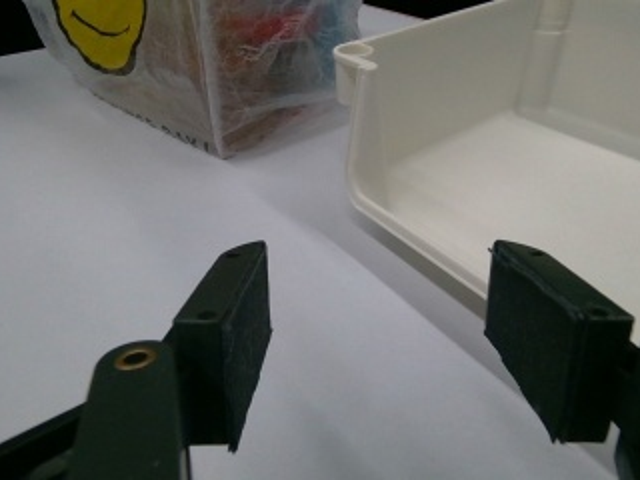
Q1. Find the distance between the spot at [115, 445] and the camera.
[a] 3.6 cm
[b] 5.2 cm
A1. b

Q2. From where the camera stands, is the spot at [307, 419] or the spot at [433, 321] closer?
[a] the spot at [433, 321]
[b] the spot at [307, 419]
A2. b

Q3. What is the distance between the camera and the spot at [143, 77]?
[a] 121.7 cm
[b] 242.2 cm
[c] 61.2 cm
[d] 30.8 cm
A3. d

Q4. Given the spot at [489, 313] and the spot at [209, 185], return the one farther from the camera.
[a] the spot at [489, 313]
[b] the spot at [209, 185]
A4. b

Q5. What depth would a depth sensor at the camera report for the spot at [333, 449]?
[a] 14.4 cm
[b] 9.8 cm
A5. a

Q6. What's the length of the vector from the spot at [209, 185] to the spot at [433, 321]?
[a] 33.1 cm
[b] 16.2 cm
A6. b

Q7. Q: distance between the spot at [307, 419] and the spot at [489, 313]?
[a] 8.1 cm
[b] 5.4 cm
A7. a

